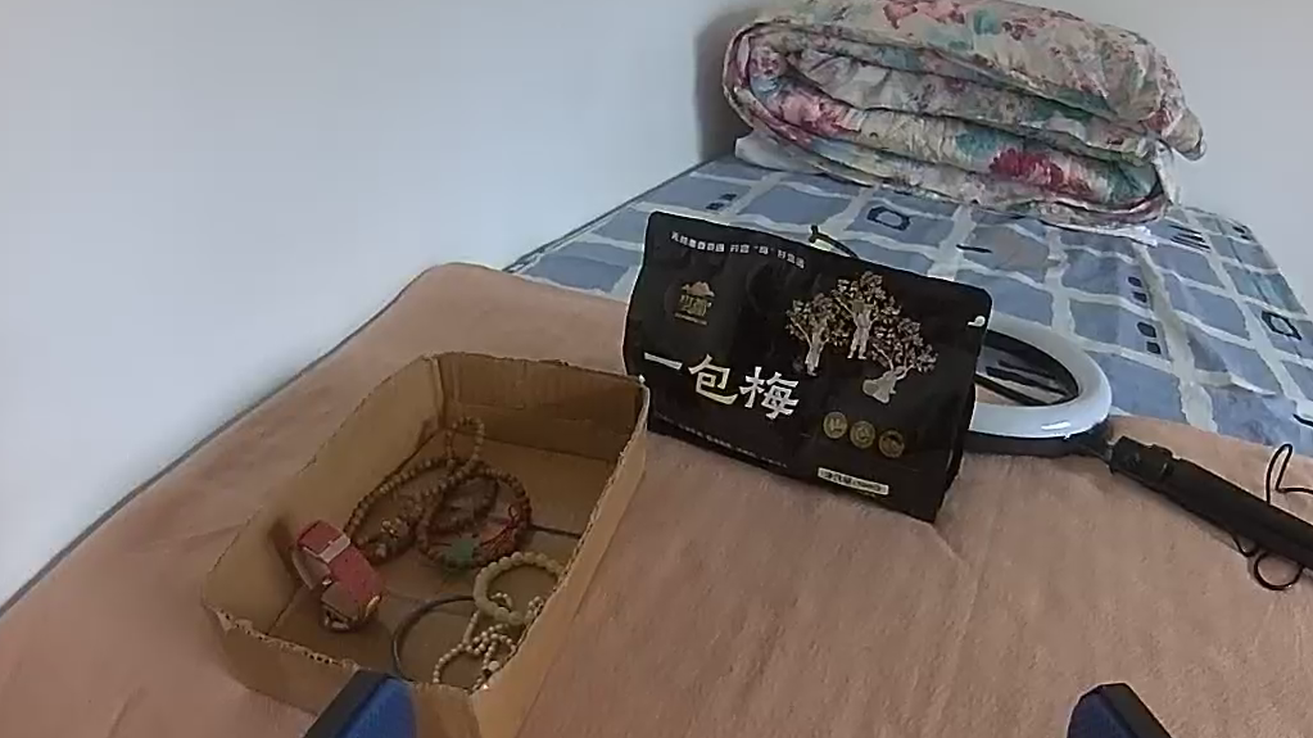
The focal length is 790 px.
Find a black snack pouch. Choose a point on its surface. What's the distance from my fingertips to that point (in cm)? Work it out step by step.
Where the fingertips would meet: pixel (738, 664), depth ≈ 12.9 cm
Black snack pouch: pixel (831, 370), depth ≈ 49.3 cm
Ahead = object depth - fingertip depth = 49.3 - 12.9 = 36.4 cm
Right of the fingertips ≈ 6.1 cm
Down from the fingertips ≈ -8.4 cm
Straight-line distance = √(ahead² + right² + down²) = √(36.4² + 6.1² + (-8.4)²) = 37.9 cm
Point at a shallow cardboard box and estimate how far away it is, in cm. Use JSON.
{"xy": [560, 428], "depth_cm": 52.1}
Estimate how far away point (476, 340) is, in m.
0.66
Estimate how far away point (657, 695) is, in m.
0.37
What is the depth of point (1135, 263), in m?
1.00
